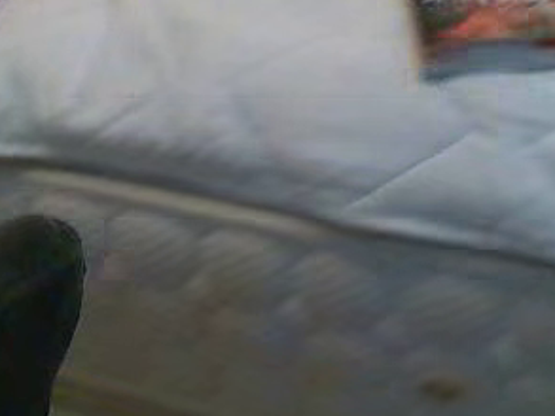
Estimate the camera's range to the spot at x=328, y=398. (in centimetres) Reply in plain English. Answer: Approximately 57.2 cm.
How far from the camera would you say the spot at x=252, y=140 is in centimetres? Reply in plain English. Answer: Around 48.9 cm.
What margin of depth does the spot at x=42, y=55 have over the spot at x=434, y=207 in centimetres? Reply in plain English. Answer: The spot at x=42, y=55 is farther by 10.5 cm.
Camera-wise, the spot at x=74, y=171 or the spot at x=290, y=178, which is closer? Reply in plain English. Answer: The closer one is the spot at x=290, y=178.
Depth of the spot at x=516, y=212 from the viewer in centimetres? Reply in plain English. Answer: Maybe 43.0 cm.
